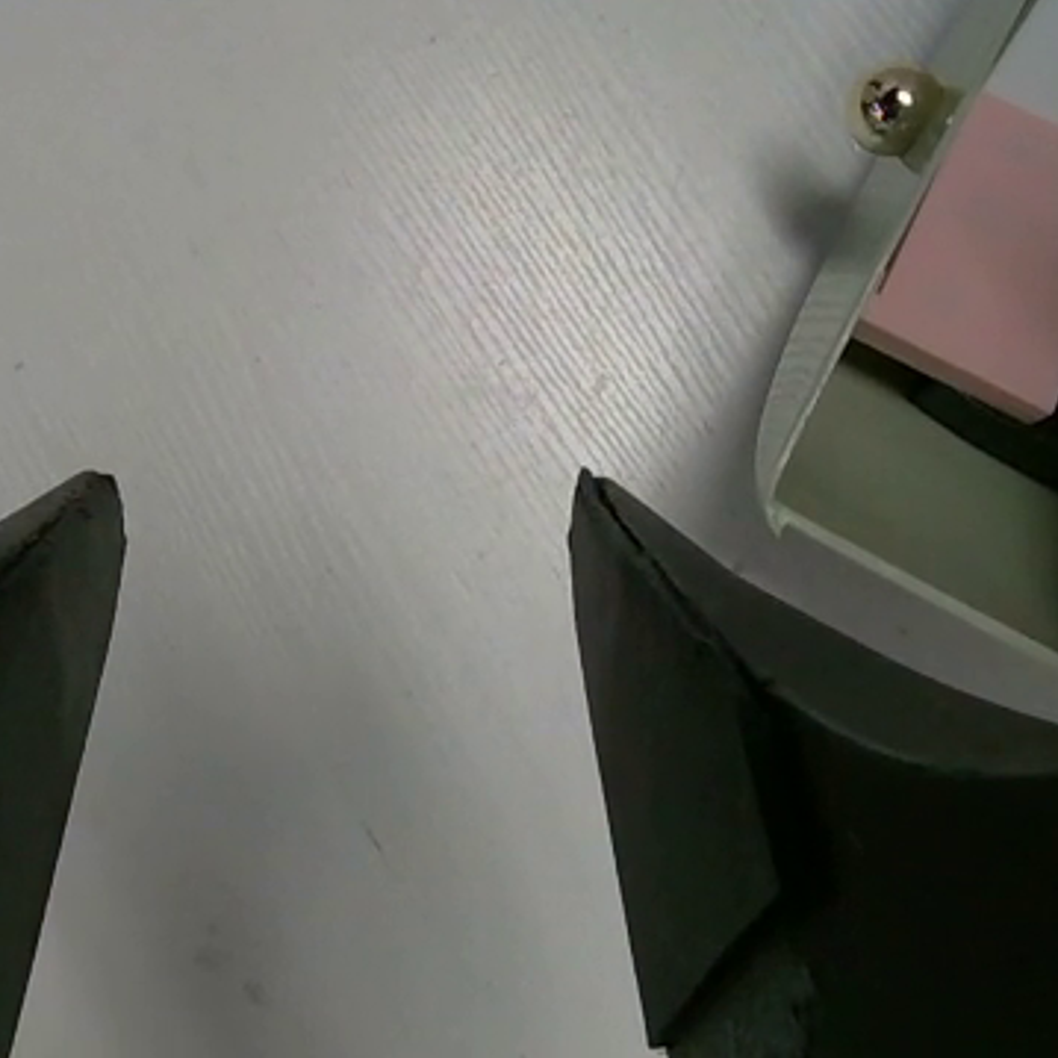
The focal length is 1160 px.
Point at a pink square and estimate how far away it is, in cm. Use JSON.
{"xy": [985, 305], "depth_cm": 27.4}
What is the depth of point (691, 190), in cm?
34.0
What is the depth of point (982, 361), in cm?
27.0
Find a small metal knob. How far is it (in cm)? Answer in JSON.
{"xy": [900, 98], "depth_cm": 27.7}
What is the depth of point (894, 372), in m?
0.297
